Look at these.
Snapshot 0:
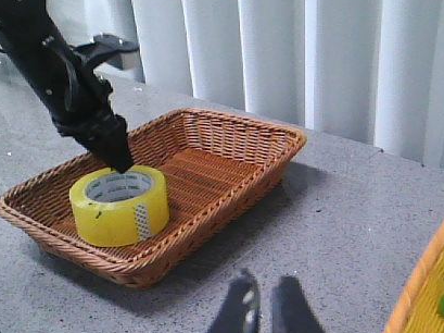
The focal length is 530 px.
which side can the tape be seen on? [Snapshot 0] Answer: left
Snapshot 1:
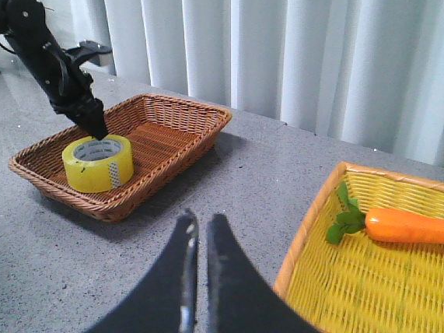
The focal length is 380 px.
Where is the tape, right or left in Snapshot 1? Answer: left
